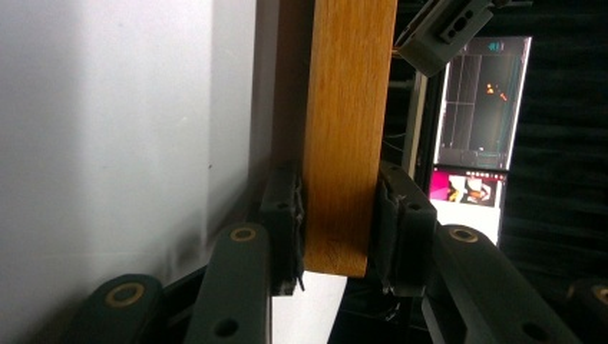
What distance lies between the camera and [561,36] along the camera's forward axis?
172.0 centimetres

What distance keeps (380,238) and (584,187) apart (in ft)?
7.856

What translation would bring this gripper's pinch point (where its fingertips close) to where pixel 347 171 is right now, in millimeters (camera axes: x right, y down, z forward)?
(4, -7, -23)

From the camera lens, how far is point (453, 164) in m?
1.847

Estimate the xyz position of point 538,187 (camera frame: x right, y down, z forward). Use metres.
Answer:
(1.415, 0.093, 1.863)

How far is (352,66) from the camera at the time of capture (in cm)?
8.5

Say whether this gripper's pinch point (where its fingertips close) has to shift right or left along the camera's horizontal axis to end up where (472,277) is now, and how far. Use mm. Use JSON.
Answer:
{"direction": "right", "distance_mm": 22}

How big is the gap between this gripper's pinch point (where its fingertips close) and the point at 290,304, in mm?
92

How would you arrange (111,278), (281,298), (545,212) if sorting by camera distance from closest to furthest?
(111,278)
(281,298)
(545,212)

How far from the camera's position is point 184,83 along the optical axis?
68 millimetres

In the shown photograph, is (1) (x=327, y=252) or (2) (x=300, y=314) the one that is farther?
(2) (x=300, y=314)

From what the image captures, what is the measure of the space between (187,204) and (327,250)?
4.3 centimetres

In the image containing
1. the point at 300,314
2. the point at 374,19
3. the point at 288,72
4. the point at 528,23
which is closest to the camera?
the point at 374,19

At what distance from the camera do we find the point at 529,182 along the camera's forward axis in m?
1.864

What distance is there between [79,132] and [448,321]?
0.076 meters

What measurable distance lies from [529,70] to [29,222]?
2247 mm

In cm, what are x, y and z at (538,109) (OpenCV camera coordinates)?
(136.0, -35.9, 178.9)

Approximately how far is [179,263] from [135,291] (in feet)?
0.068

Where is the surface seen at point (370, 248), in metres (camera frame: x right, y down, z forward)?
(0.020, 0.023, 0.095)

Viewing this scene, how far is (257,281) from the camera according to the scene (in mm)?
55

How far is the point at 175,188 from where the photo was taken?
0.227 ft

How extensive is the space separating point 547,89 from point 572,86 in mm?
134

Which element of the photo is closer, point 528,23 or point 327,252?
point 327,252

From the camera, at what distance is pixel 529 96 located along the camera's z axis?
1782 millimetres

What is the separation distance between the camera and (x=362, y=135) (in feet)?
0.288

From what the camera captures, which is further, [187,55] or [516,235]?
[516,235]

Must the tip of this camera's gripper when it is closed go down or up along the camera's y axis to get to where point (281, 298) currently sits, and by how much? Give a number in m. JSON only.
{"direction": "down", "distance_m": 0.058}
